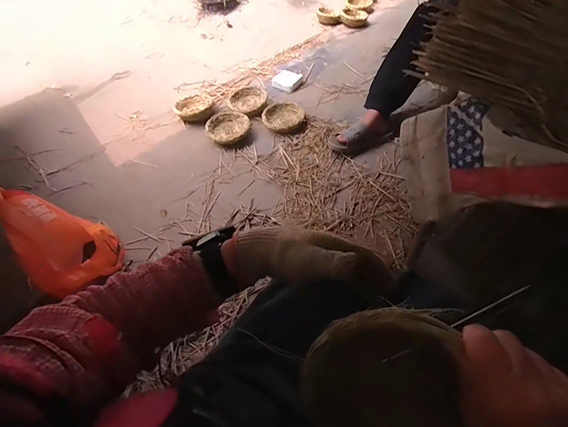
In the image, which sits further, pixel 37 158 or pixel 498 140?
pixel 37 158

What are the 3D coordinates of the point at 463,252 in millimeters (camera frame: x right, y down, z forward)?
(440, 96, 778)

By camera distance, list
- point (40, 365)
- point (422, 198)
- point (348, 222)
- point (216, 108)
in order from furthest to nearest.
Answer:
point (216, 108) > point (348, 222) > point (422, 198) > point (40, 365)

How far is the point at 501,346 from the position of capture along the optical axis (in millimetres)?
238

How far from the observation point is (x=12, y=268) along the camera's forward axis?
3.460ft

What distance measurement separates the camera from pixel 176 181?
1268mm

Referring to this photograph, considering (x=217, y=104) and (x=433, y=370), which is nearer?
(x=433, y=370)

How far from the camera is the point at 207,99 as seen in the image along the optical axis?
151.8 cm

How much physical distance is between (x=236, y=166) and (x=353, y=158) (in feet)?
1.525

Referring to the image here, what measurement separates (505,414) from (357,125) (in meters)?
1.141

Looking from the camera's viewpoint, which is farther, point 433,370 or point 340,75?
point 340,75

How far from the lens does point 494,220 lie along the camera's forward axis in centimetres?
73.8

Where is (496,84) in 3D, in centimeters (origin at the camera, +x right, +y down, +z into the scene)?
(37.9, -22.9, 56.5)

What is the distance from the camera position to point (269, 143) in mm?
1326

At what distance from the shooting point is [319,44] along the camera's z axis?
1847 millimetres

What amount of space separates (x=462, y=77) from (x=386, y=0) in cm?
192.1

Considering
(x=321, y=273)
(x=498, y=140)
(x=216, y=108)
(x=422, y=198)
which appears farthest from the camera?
(x=216, y=108)

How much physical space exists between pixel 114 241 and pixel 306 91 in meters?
1.090

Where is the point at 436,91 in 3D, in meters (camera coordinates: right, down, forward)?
(0.701, -0.563, 1.459)

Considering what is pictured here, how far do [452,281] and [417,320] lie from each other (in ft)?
1.989

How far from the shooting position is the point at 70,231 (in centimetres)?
102.8

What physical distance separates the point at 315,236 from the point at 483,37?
53.6 centimetres

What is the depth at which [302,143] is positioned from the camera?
1.322 meters
